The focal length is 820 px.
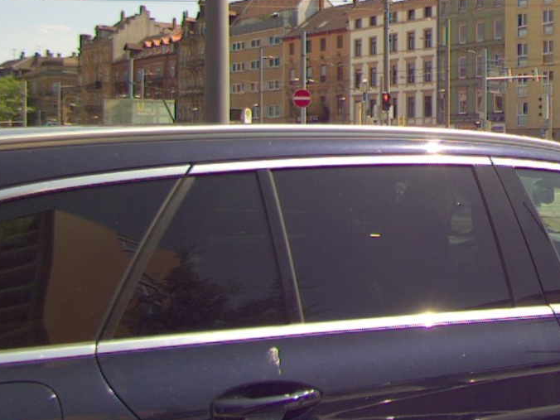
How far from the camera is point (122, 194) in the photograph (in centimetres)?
206

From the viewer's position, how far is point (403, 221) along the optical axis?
3.03 m

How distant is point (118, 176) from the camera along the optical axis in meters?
1.88

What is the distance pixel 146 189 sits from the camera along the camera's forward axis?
1.93 meters

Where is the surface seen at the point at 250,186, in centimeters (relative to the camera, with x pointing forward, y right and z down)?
(205, -6, -5)

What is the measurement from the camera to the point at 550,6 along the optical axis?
6978 centimetres

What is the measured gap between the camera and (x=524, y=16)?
2847 inches

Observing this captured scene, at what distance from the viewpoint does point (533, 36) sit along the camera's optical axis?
235ft

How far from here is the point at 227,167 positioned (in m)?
1.99

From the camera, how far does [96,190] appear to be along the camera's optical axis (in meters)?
1.90
